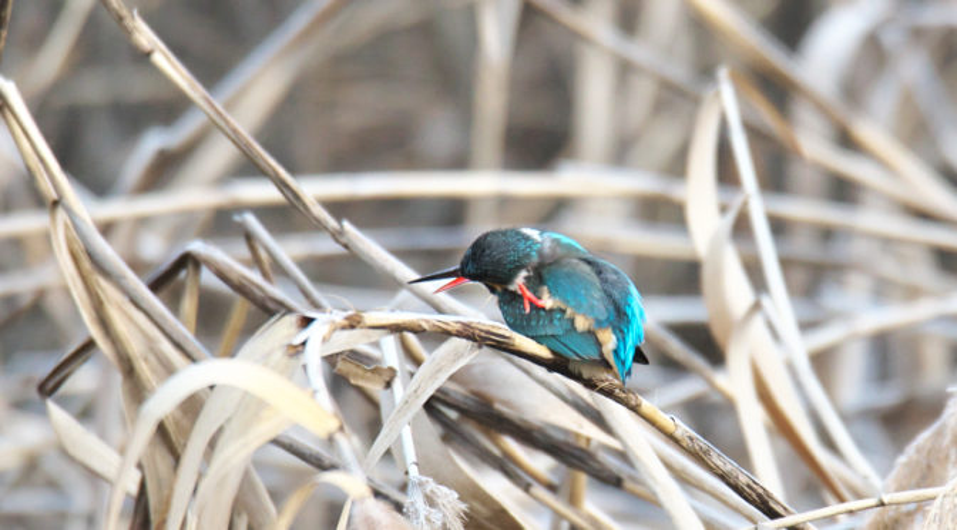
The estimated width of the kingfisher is 4.9 centimetres.
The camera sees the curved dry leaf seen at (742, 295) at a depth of 79.6 centimetres.
